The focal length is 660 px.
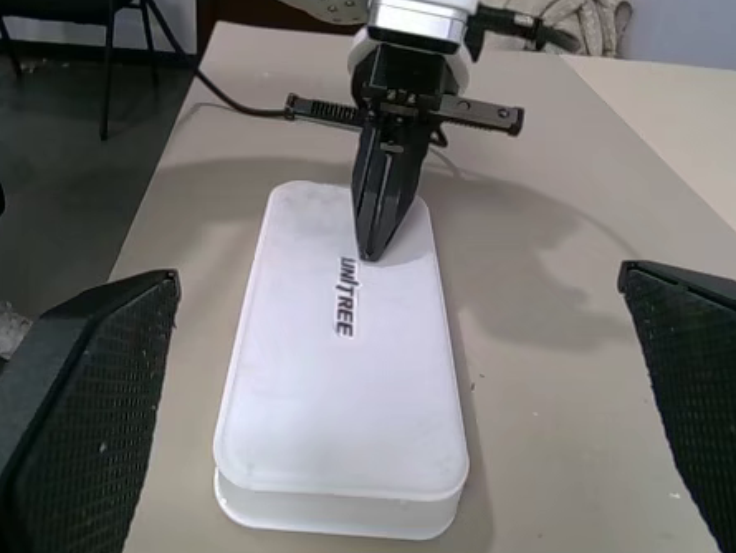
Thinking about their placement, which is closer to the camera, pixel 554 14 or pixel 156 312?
pixel 156 312

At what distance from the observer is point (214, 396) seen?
272 mm

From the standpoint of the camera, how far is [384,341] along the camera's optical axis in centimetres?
28.0

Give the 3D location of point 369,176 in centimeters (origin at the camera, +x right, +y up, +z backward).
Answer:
(0.1, 4.9, -31.9)

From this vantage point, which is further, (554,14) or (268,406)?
(554,14)

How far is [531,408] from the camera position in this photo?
0.282m

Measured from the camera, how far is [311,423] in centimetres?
24.1

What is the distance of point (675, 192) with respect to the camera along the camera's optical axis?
456mm

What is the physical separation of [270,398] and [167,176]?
0.203 meters

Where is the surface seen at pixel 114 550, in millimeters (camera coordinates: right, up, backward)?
(-29, -31, -76)

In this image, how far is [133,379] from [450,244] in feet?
0.976

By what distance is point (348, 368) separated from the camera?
0.266 m

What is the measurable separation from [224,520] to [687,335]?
18.5 cm

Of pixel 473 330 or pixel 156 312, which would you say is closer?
pixel 156 312

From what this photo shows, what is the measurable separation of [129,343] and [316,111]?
28.3 centimetres

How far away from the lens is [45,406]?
6.2 centimetres

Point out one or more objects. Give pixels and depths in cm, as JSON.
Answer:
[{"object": "pencil case", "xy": [341, 384], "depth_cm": 25.8}]

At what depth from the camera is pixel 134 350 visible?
0.083m
